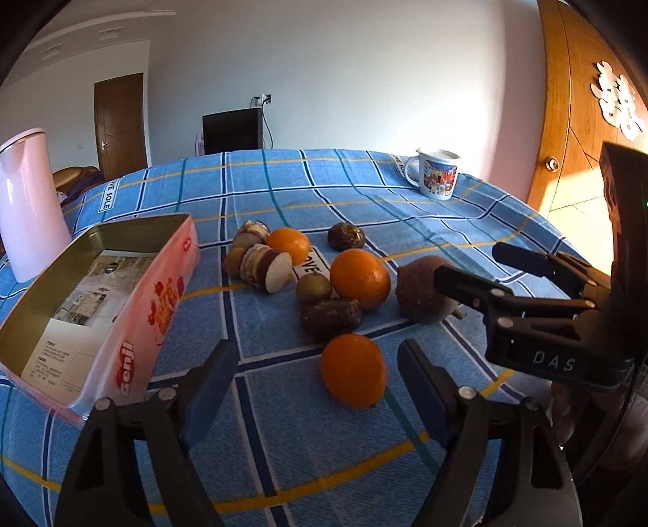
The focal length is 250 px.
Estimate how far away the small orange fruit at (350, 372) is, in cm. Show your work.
Actual size: about 3.2 cm
Edges: (323, 381), (384, 362)
Size in the image = sqrt((384 - 323)^2 + (381 - 362)^2) = 64 px
Distance = focal length * actual size / size in the image = 250 * 3.2 / 64 = 12.5 cm
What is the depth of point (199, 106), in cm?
189.8
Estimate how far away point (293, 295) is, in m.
0.193
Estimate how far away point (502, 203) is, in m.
0.375
